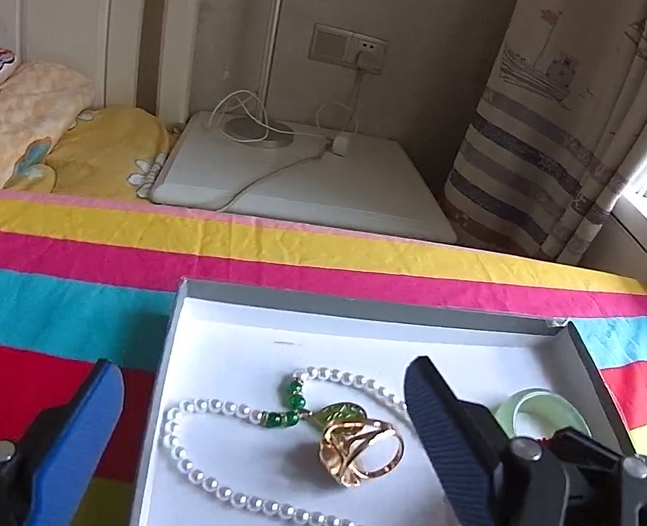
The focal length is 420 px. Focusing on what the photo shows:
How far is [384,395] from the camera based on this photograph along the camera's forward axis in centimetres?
23.4

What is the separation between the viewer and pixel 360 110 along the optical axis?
0.987 m

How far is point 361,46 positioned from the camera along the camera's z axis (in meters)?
0.890

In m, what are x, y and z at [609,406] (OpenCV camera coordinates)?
(0.206, 0.100, 0.236)

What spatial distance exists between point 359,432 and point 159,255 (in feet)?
0.612

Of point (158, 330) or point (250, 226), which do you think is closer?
point (158, 330)

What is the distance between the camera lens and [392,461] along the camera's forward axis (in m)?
0.199

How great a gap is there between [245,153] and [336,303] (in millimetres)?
599

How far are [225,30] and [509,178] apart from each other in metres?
0.678

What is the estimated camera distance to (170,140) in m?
0.830

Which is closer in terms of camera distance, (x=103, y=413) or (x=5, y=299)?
(x=103, y=413)

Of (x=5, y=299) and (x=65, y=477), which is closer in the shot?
(x=65, y=477)

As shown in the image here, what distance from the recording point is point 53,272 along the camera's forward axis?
247mm

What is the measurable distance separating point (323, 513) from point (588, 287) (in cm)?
39.6

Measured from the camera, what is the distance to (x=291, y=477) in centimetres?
18.5

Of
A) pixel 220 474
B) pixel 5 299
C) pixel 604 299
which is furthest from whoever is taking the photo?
pixel 604 299

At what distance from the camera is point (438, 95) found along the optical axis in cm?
97.8

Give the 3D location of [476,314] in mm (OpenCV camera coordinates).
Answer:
(107, 36, 280)

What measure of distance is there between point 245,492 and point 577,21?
2.754ft

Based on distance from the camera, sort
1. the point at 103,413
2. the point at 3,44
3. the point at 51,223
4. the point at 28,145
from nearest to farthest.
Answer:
the point at 103,413
the point at 51,223
the point at 28,145
the point at 3,44

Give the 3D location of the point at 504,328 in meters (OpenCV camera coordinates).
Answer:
(0.134, 0.048, 0.289)

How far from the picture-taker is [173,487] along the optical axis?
0.534 feet

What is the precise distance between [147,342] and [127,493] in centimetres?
9.3
